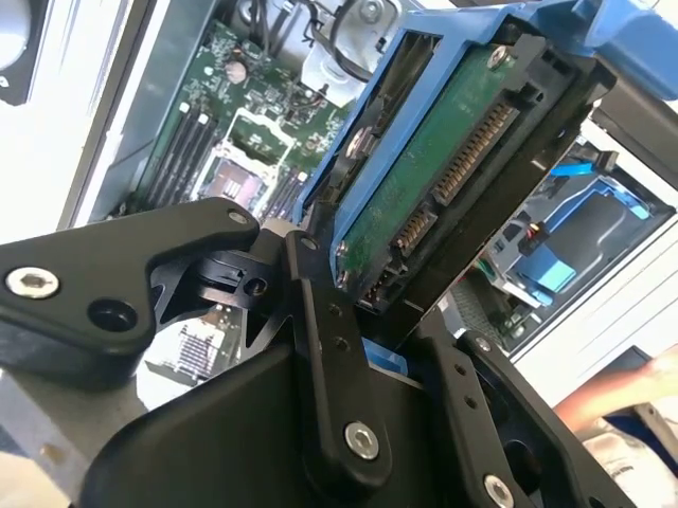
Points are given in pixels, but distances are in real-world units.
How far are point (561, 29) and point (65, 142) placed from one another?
0.55 meters

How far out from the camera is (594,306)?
0.59 m

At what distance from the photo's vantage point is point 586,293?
1.210ft

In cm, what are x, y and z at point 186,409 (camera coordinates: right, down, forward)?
(-2.3, 2.4, 6.4)

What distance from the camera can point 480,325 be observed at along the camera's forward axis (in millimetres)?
410

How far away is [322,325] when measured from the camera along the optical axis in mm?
85

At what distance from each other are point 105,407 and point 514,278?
373 mm

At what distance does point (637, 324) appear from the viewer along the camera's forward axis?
2.019 feet

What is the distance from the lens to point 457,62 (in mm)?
105

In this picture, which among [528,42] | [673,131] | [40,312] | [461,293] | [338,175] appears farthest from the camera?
[461,293]

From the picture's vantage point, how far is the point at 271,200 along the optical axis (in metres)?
0.49

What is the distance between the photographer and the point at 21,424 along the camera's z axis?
0.06 m

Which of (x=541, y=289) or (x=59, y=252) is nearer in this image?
(x=59, y=252)

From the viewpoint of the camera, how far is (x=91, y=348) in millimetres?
60

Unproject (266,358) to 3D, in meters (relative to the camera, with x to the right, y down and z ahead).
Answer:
(-0.014, 0.021, 0.082)

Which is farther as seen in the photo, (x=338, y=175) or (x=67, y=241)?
(x=338, y=175)

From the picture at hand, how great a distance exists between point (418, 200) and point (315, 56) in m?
0.28

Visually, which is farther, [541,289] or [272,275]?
[541,289]

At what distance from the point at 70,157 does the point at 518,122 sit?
0.55 meters

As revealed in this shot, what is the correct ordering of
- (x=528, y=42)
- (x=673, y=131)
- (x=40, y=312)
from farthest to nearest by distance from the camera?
(x=673, y=131) > (x=528, y=42) > (x=40, y=312)

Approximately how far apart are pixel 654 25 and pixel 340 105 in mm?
304

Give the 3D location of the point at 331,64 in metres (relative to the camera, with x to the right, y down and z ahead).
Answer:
(-0.005, -0.152, 0.337)
